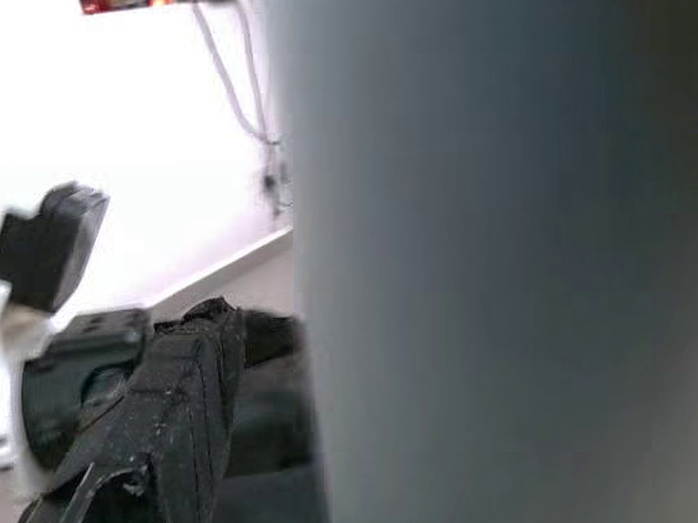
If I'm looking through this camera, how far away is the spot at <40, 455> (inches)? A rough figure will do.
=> Maybe 6 inches.
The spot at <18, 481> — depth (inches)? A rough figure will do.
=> 6 inches from the camera.
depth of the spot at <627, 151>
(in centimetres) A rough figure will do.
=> Approximately 4 centimetres.
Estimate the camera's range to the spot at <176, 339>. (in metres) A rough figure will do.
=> 0.09 metres from the camera.
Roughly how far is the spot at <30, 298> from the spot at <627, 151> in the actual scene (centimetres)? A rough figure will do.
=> About 17 centimetres, straight-line.
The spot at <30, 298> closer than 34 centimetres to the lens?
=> yep
